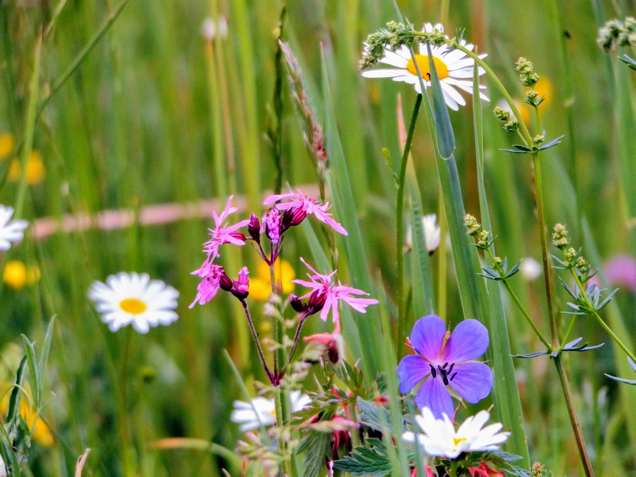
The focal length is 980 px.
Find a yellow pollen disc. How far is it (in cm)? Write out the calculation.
Location: (425, 67)
Edge pixels: (406, 63), (447, 70)
Size in the image = sqrt((447 - 406)^2 + (70 - 63)^2) = 42 px
True size ≈ 1.6 cm
Distance from the camera = focal length * true size / size in the image = 980 * 1.6 / 42 = 37.3 cm
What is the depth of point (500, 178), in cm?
54.6
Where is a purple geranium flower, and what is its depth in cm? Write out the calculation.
Location: (446, 364)
Edge pixels: (431, 409), (465, 320)
Size in the image = sqrt((465 - 431)^2 + (409 - 320)^2) = 95 px
True size ≈ 3.4 cm
Distance from the camera = focal length * true size / size in the image = 980 * 3.4 / 95 = 35.1 cm
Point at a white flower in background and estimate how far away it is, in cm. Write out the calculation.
Location: (443, 66)
Edge pixels: (379, 60), (483, 74)
Size in the image = sqrt((483 - 379)^2 + (74 - 60)^2) = 105 px
True size ≈ 4.0 cm
Distance from the camera = focal length * true size / size in the image = 980 * 4.0 / 105 = 37.3 cm
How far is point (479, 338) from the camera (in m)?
0.341
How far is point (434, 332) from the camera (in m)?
0.344
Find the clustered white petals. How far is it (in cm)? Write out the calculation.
Location: (459, 438)
Edge pixels: (402, 434), (509, 436)
Size in the image = sqrt((509 - 402)^2 + (436 - 434)^2) = 107 px
True size ≈ 3.4 cm
Distance from the camera = focal length * true size / size in the image = 980 * 3.4 / 107 = 31.1 cm
